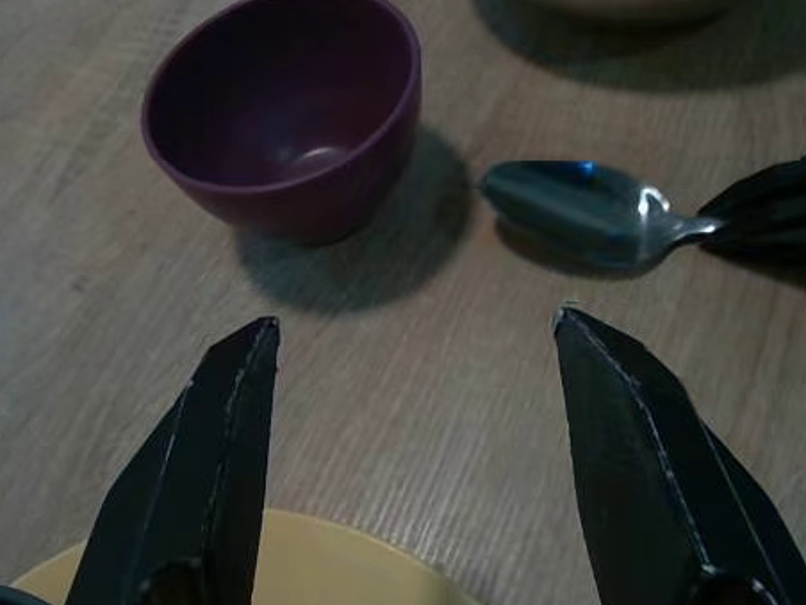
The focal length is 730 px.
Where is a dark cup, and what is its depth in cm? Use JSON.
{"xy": [282, 107], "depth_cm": 30.8}
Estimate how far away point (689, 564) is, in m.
0.067
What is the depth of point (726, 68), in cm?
30.2
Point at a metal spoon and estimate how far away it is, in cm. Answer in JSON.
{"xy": [607, 220], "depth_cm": 26.2}
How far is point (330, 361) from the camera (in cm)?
26.4
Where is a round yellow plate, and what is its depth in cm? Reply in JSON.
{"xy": [346, 604], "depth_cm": 20.3}
